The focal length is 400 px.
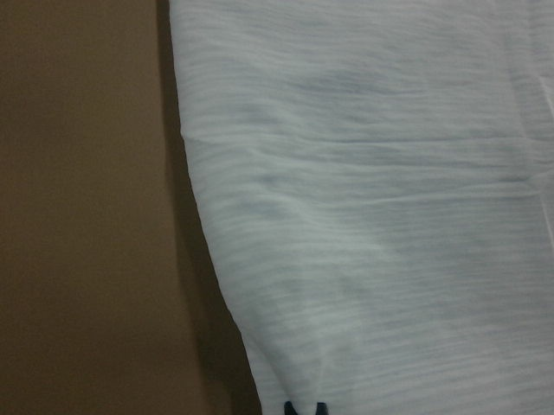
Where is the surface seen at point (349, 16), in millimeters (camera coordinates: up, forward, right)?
(103, 213, 38)

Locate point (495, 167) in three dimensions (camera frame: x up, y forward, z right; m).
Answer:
(0.023, 0.217, 0.118)

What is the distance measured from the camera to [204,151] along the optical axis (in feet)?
0.57

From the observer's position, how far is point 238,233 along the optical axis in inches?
6.37

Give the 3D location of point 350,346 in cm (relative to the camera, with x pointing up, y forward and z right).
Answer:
(-5.8, 17.0, 3.1)

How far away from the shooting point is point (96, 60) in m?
0.18

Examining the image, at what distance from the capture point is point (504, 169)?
219 mm

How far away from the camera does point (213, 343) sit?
0.17 meters

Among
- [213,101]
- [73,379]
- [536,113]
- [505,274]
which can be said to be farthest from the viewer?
[536,113]

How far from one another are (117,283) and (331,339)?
90 millimetres

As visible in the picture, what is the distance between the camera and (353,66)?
20.7 cm

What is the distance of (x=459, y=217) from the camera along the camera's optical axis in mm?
206

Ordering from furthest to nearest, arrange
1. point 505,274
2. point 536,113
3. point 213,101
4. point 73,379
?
point 536,113 > point 505,274 > point 213,101 > point 73,379

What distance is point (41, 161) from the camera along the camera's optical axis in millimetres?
165

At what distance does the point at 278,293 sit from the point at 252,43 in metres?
0.12

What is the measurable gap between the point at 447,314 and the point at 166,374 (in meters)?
0.13

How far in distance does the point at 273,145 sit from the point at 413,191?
0.07 metres

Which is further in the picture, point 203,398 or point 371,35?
point 371,35

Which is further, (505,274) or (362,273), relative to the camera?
(505,274)

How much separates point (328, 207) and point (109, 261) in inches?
3.80

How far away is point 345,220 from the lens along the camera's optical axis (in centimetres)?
18.6

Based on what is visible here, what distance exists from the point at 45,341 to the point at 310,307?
0.10m

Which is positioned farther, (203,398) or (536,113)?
(536,113)
